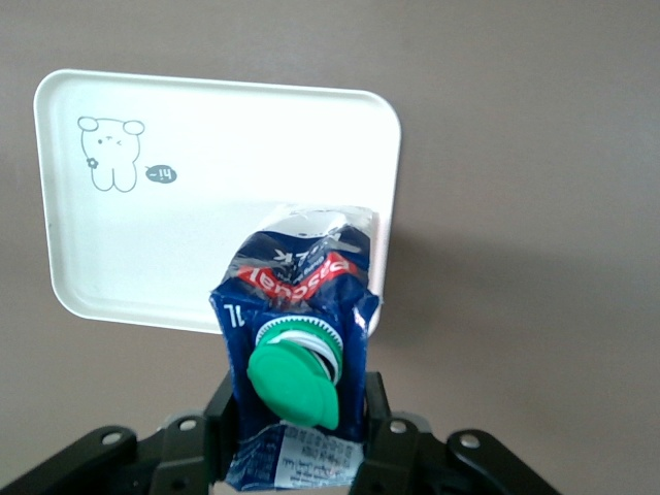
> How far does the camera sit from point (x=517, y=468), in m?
0.097 m
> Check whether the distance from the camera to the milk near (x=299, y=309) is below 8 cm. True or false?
false
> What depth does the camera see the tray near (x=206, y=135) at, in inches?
13.1 in
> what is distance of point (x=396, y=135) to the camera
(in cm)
32.2 cm
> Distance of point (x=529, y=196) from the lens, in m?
0.330 m
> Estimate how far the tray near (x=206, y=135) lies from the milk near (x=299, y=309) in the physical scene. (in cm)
25.1 cm
